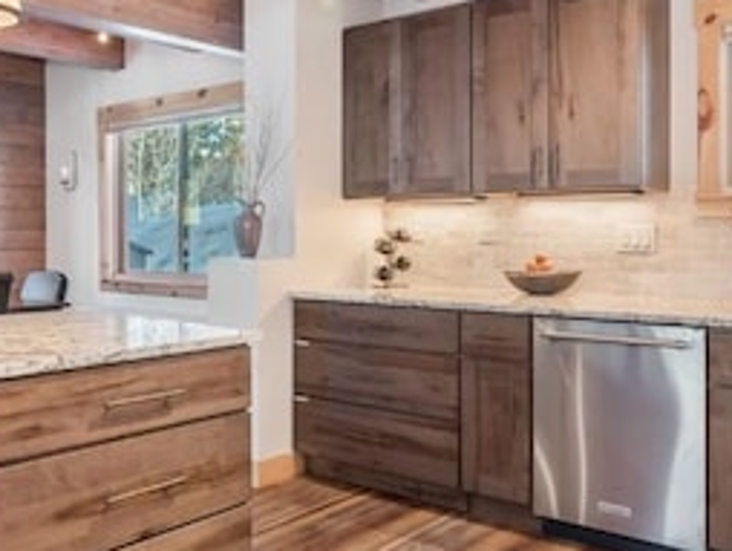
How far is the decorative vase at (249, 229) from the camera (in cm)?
402.3
